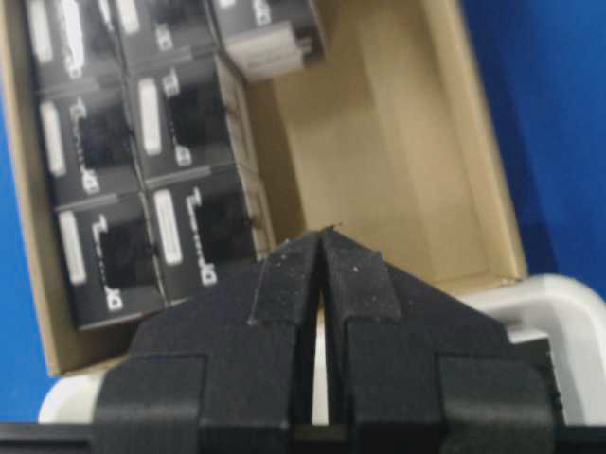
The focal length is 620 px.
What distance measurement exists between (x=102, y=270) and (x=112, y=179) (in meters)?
0.046

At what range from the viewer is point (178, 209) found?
303 millimetres

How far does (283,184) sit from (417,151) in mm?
77

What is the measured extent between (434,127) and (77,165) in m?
0.192

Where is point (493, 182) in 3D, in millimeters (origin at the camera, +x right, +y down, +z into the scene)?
(84, -24, 269)

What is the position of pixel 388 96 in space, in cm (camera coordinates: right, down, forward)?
(5.0, -8.0, 35.1)

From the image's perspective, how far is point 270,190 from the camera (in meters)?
0.352

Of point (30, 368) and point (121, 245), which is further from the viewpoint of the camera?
point (30, 368)

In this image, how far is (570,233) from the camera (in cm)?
32.3

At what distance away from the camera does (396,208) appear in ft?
1.125

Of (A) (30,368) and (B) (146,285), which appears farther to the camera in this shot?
(A) (30,368)

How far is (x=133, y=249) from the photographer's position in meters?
0.304

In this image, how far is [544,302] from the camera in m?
0.294

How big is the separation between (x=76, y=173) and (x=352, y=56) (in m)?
0.167

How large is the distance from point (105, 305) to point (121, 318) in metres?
0.010

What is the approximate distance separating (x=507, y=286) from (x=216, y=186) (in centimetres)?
14.4

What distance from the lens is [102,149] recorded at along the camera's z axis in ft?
1.017

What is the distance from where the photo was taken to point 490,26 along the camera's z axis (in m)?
0.340

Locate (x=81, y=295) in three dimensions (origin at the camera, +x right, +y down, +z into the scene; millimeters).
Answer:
(-108, 29, 305)

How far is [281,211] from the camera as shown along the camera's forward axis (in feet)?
1.148
